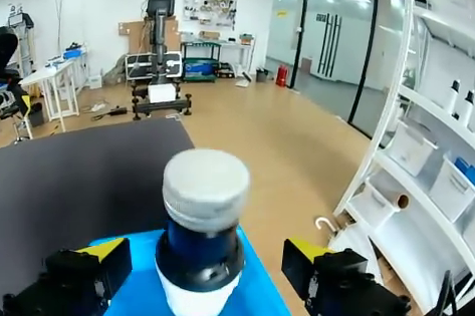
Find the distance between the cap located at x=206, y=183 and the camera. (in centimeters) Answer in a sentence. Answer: The estimated depth of the cap located at x=206, y=183 from the camera is 9 cm.
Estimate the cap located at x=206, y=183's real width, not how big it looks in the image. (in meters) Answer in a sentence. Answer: The true width of the cap located at x=206, y=183 is 0.04 m.
